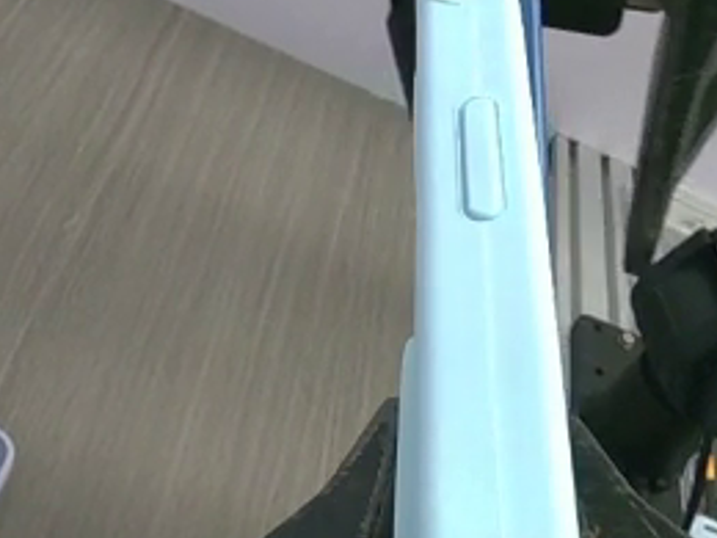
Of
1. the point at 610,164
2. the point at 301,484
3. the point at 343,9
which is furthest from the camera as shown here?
the point at 610,164

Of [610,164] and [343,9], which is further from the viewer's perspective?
[610,164]

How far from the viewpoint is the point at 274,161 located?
0.695 metres

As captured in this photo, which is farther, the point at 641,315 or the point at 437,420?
the point at 641,315

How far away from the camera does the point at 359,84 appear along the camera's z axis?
806 mm

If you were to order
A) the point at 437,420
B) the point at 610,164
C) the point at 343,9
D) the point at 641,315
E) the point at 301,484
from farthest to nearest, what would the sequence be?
the point at 610,164 → the point at 343,9 → the point at 641,315 → the point at 301,484 → the point at 437,420

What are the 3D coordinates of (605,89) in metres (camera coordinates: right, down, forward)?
(0.193, -0.140, 0.832)

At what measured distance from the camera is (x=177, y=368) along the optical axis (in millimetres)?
550

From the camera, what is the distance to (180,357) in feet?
1.821

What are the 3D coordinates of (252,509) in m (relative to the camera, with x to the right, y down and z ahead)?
(-0.048, 0.111, 0.510)

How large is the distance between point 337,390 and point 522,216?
1.611 ft

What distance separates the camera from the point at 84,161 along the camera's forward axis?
62.7cm

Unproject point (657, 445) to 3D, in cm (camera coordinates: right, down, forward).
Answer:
(16.5, 9.7, 57.9)

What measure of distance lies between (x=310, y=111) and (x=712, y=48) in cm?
54.0

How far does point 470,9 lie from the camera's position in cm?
11.7

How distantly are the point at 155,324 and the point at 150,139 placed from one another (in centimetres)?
14.5

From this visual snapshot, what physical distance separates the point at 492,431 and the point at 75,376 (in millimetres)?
467

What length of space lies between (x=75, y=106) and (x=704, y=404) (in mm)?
394

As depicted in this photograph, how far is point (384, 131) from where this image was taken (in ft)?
2.516

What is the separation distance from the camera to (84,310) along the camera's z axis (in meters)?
0.553

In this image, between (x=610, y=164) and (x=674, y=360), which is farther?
(x=610, y=164)

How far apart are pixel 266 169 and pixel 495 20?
1.886ft

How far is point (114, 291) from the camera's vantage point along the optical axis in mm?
569
